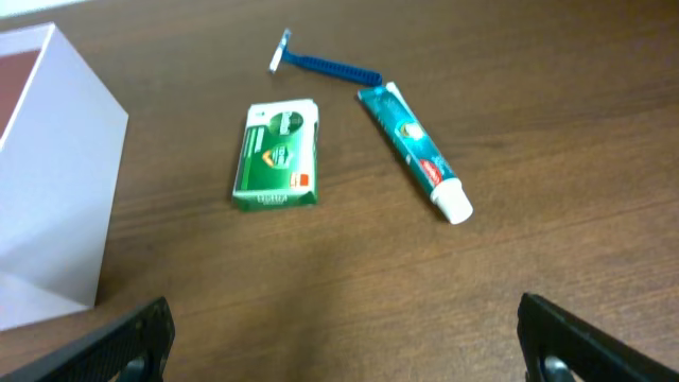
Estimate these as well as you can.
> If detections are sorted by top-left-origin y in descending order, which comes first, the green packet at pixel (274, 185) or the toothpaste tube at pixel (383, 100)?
The green packet
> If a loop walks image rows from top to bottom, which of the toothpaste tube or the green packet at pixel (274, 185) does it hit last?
The green packet
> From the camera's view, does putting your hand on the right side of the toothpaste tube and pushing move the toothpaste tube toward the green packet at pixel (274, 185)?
Yes
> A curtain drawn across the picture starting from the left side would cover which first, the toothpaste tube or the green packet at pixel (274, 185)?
The green packet
